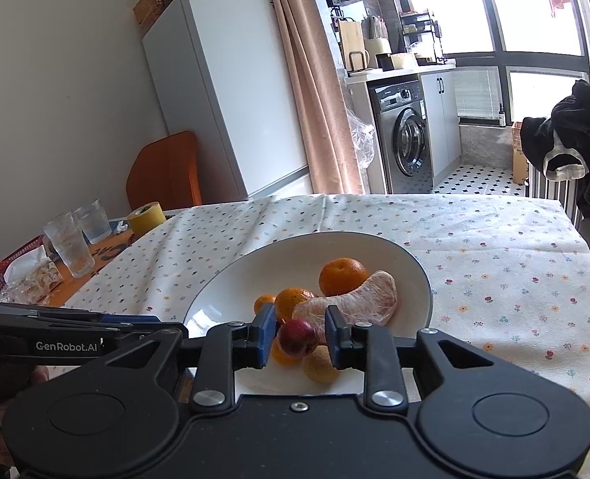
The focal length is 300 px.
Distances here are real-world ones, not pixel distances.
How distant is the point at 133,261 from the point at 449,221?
49.8 cm

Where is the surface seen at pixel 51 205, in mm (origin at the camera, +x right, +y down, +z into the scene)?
(-1084, -150, 1023)

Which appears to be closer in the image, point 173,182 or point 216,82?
point 216,82

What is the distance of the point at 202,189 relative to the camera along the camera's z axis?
1.293m

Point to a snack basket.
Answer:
[25,266]

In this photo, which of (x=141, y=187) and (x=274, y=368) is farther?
(x=141, y=187)

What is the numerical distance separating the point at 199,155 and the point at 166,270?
898mm

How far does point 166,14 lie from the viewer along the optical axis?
0.875 metres

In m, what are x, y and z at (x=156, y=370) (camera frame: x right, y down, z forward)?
(-0.035, 0.033, 0.065)

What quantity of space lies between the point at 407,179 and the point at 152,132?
149.6cm

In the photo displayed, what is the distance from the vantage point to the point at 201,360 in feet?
0.235

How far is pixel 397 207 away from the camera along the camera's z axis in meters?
0.421

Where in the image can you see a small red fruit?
[296,337]

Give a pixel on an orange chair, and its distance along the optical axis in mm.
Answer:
(167,168), 1180 mm

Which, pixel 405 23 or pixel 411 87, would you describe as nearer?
pixel 411 87

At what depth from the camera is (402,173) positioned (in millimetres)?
1751

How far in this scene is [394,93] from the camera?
1.564 metres

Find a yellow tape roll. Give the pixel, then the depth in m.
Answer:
(146, 217), 0.578 m

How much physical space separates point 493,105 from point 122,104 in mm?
2731

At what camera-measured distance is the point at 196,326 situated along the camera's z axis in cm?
24.9

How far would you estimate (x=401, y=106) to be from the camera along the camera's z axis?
163.0cm
